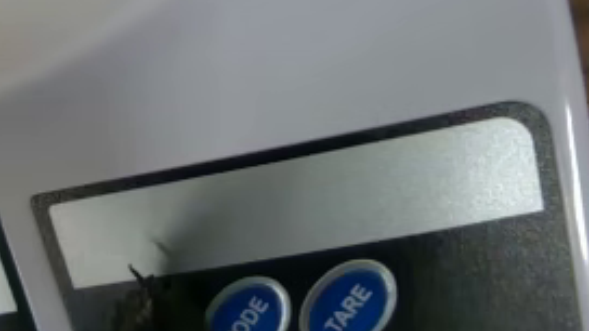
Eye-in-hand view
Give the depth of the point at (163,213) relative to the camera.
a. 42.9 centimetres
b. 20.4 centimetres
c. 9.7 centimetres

c

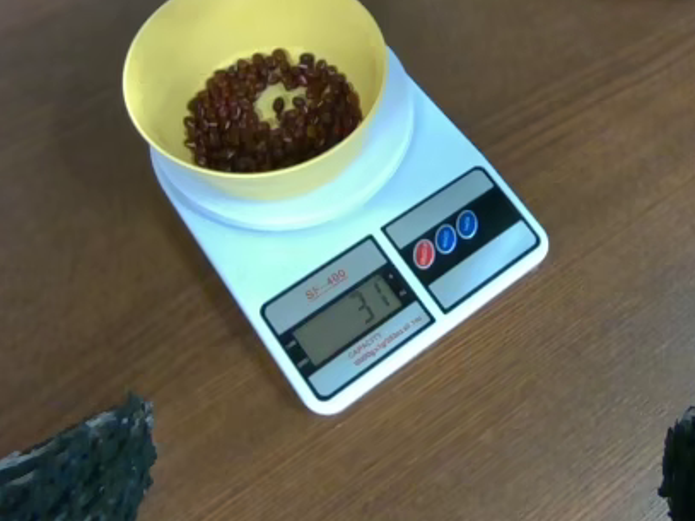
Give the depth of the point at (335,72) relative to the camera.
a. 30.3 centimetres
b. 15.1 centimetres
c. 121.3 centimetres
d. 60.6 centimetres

a

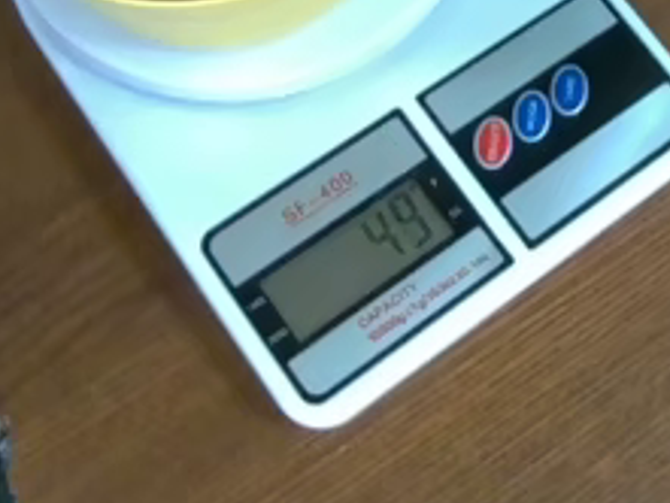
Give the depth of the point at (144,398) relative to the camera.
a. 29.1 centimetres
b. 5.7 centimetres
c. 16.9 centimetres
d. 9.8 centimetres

a

